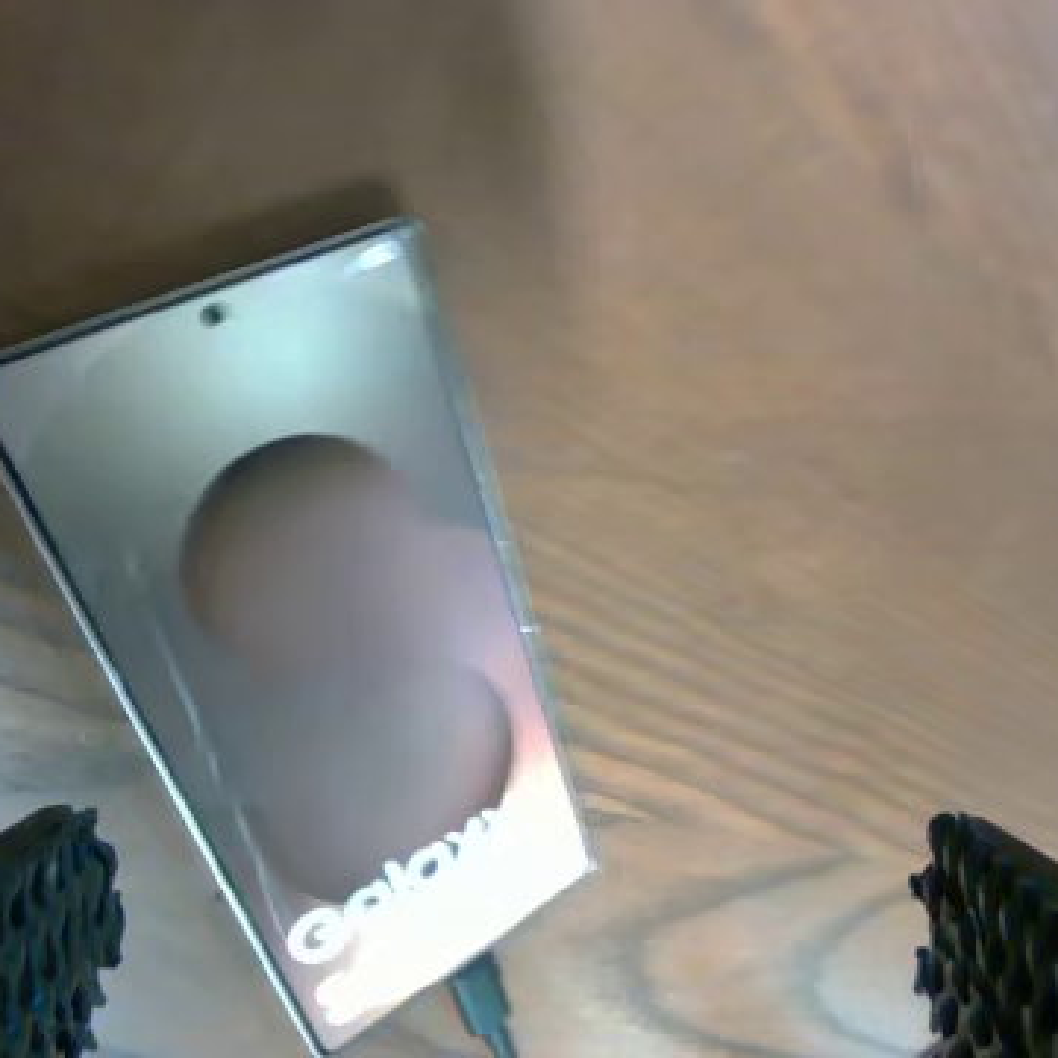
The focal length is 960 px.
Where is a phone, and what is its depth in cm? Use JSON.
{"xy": [233, 445], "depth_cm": 16.0}
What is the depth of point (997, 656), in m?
0.350
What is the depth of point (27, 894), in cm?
7.9
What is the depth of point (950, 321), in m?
0.284
